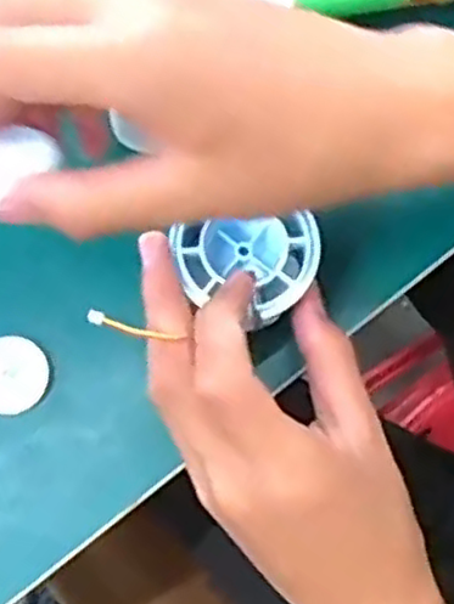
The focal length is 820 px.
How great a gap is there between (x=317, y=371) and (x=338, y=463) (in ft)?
0.13

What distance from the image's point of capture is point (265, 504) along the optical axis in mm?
287

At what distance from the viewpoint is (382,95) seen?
23.7cm

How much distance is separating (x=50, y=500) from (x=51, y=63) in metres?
0.19

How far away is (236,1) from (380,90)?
0.160ft

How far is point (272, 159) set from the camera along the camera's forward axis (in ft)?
0.77

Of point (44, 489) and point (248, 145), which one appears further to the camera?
point (44, 489)

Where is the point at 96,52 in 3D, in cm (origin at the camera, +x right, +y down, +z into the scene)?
(-3.5, -6.7, 21.9)

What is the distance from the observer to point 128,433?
34.5 cm

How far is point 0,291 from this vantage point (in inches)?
14.01

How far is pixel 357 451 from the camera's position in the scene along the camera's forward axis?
1.002 feet

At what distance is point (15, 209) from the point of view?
249mm

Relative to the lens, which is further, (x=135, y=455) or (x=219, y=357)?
(x=135, y=455)

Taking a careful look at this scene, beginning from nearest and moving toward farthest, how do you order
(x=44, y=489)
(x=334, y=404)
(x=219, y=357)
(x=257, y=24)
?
(x=257, y=24)
(x=219, y=357)
(x=334, y=404)
(x=44, y=489)

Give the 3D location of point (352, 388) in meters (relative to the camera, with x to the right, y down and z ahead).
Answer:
(0.047, 0.032, 0.312)

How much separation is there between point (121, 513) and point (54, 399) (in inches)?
2.17

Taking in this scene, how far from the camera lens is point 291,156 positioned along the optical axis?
0.24m

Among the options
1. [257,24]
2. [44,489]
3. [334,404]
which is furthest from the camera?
[44,489]

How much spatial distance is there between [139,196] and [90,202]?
0.050 feet

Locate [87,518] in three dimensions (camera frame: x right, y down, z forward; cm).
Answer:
(-5.7, 8.8, 33.9)

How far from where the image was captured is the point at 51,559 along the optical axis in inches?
13.18

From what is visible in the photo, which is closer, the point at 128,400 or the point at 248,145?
the point at 248,145
